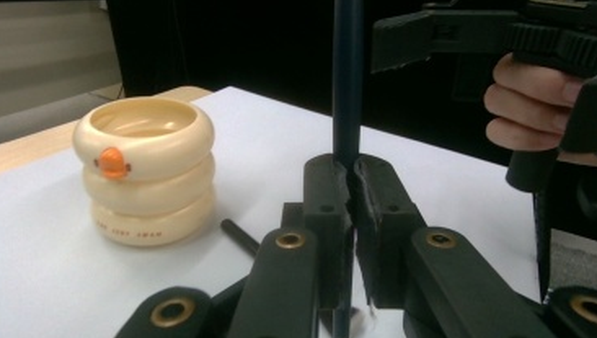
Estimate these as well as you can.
<question>Point to a thin dark stick, then give the depth in cm.</question>
<answer>(344, 72), 8.3 centimetres</answer>
<question>is the cream ringed cup nearer to camera compared to the spot at pixel (498, 100)
Write 1 for yes and 0 for no.</question>
<answer>0</answer>
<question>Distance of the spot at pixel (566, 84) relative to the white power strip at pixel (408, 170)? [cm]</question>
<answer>The camera can't see the white power strip from here.</answer>
